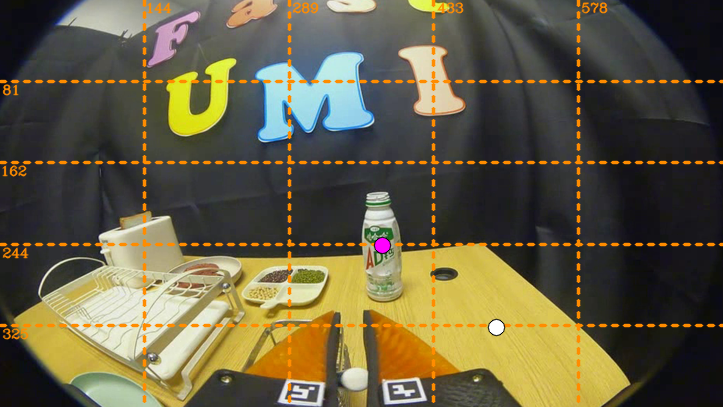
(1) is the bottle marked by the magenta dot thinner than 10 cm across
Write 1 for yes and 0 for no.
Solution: 1
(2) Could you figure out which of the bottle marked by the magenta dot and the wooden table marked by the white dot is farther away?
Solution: the bottle
